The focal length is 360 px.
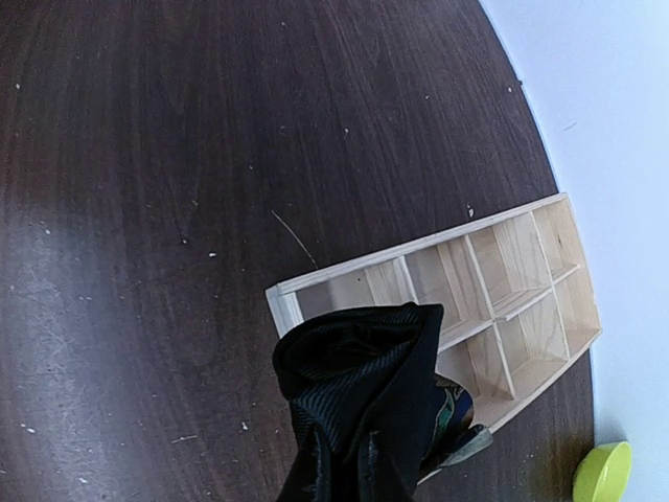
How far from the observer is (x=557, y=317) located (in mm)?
281

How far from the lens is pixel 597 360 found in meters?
0.383

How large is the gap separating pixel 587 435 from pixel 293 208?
47.7 centimetres

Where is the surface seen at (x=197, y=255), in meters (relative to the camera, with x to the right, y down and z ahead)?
(-0.098, 0.005, 0.232)

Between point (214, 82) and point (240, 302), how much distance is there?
0.179m

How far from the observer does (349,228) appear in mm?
278

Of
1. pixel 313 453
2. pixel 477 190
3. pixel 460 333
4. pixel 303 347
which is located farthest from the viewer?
pixel 477 190

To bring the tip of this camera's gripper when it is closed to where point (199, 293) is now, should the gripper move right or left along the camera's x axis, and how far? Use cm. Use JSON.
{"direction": "left", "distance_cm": 9.7}

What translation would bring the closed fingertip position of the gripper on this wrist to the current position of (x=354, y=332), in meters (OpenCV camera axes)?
(0.003, -0.027, 0.025)

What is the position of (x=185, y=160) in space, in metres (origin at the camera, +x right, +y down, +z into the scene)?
(-0.114, -0.065, 0.240)

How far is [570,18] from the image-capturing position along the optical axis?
34.0 cm

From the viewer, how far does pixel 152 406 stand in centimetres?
20.0

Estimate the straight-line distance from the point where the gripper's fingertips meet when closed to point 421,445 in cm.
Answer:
2.8

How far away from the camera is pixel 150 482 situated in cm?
18.5

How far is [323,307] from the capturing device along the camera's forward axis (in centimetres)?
25.4

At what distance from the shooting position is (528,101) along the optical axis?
42.1 cm

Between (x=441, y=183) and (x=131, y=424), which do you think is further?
(x=441, y=183)

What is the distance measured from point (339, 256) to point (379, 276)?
3.7cm

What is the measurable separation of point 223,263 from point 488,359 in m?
0.227

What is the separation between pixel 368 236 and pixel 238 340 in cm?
12.8

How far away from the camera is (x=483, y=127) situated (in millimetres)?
364

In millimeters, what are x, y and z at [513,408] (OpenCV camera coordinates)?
(140, 128, 242)

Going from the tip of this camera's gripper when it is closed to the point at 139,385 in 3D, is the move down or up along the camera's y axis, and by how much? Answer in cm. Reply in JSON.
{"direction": "down", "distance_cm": 3.7}

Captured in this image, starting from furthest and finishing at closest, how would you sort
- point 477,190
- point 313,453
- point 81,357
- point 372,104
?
point 477,190 → point 372,104 → point 81,357 → point 313,453

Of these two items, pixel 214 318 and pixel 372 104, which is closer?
pixel 214 318

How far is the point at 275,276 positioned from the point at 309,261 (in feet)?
0.093

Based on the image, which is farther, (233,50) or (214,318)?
(233,50)
